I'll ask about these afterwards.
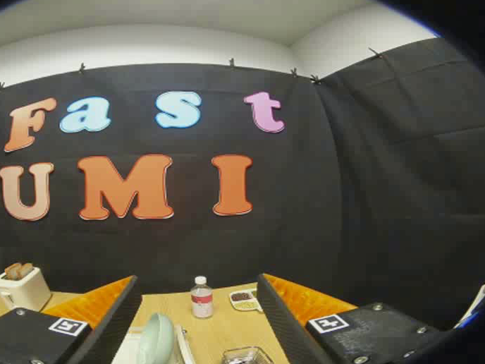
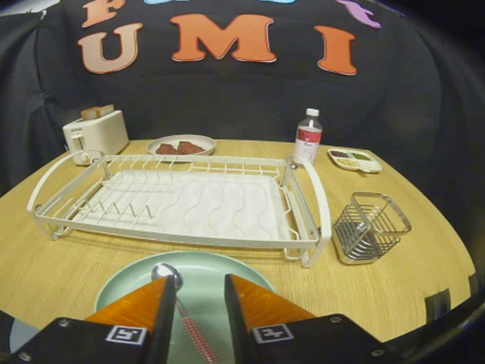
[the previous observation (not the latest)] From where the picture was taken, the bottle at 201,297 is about 0.536m away.
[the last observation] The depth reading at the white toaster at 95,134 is 0.504m.
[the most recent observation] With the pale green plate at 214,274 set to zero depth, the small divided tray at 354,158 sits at 0.401m.
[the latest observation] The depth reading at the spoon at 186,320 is 0.201m.
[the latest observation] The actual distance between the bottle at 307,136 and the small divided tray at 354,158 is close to 0.233m.
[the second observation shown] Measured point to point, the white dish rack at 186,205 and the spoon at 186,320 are 0.254m apart.
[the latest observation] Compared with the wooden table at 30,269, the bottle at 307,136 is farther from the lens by 0.330m.
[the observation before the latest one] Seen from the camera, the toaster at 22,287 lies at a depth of 0.353m.
